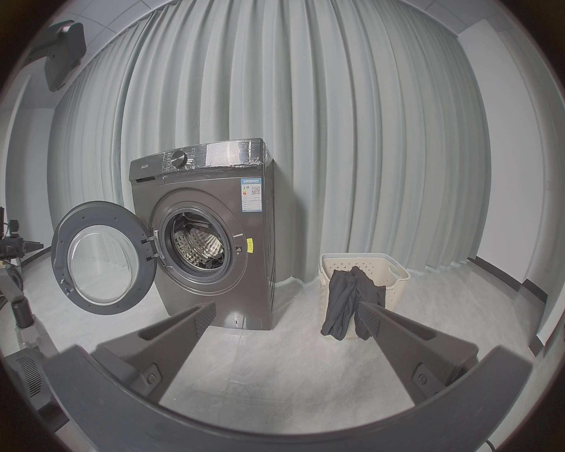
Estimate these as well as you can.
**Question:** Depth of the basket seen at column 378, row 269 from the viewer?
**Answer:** 74.6 centimetres

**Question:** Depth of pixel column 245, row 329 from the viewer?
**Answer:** 67.7 centimetres

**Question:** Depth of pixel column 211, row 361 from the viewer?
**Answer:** 50.0 centimetres

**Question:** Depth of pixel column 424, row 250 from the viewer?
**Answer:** 100.0 centimetres

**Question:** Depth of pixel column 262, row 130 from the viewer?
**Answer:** 88.0 centimetres

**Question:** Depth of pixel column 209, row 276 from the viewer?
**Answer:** 60.5 centimetres

